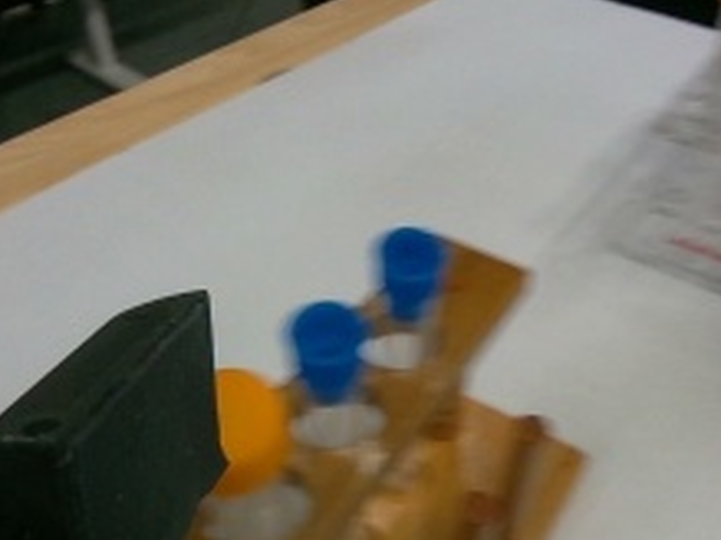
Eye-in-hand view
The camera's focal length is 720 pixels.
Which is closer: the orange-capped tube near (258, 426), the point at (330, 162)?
The orange-capped tube near (258, 426)
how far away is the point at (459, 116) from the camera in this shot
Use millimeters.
457mm
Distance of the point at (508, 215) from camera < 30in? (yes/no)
Yes
